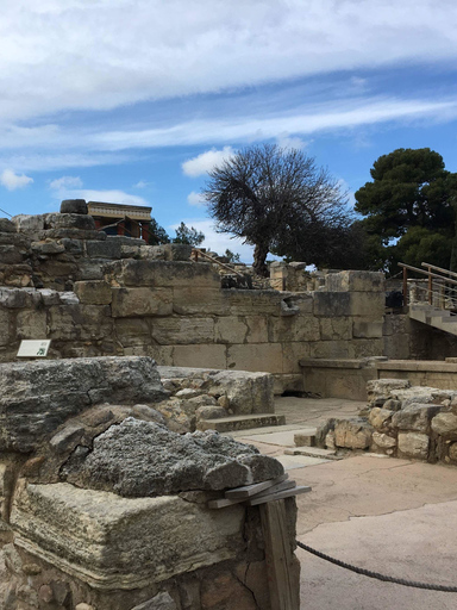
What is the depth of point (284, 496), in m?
2.433
